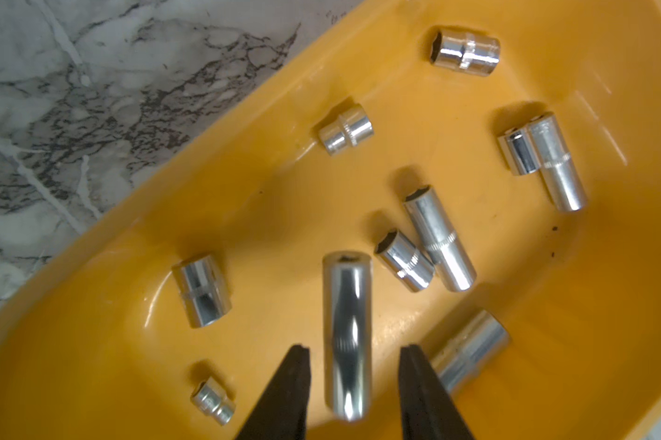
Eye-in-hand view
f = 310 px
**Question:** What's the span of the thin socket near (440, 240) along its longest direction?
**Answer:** 5.1 centimetres

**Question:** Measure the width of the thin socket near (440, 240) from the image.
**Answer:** 1.6 centimetres

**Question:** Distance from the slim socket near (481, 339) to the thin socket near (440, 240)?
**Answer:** 5.0 centimetres

